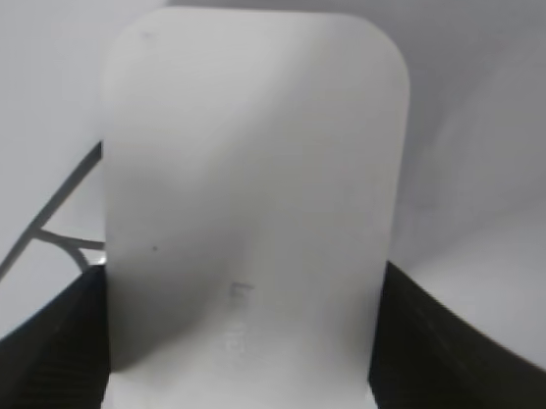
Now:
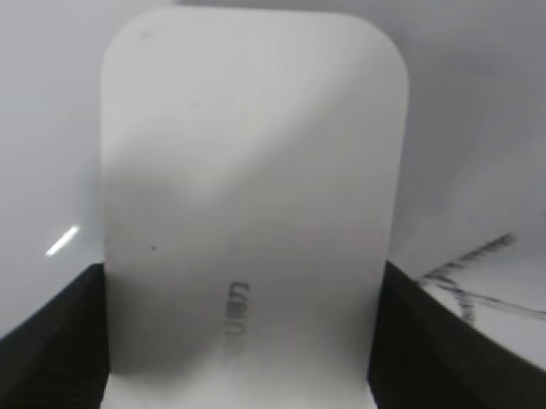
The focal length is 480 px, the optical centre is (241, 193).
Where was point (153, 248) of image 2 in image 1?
moved
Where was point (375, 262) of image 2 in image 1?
moved
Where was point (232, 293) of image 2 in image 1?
moved
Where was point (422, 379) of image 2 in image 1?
on the gripper
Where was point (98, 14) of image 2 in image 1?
out of view
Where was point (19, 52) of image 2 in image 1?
out of view
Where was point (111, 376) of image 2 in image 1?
moved
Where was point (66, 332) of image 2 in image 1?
on the gripper
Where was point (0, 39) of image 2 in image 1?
out of view
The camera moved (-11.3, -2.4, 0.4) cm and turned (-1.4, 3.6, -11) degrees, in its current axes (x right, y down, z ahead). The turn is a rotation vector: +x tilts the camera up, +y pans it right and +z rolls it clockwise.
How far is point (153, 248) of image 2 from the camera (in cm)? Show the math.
Same point in image 1: it moved, so can't triangulate
Depth by eye ~ 10.2 cm
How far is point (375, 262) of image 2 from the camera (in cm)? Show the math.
Same point in image 1: it moved, so can't triangulate
Depth by eye ~ 10.0 cm
